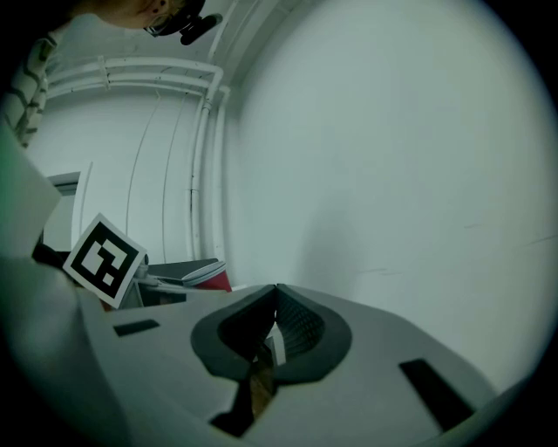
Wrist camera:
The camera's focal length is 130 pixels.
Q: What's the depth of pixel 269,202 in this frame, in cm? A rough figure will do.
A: About 81 cm.
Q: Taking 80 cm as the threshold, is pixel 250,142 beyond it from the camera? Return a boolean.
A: True
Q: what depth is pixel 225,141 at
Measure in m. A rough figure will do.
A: About 1.21 m.
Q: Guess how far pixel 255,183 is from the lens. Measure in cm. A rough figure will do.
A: About 96 cm.
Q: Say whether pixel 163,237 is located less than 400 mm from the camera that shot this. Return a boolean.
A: False
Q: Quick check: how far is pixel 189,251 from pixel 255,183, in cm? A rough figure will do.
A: About 69 cm.
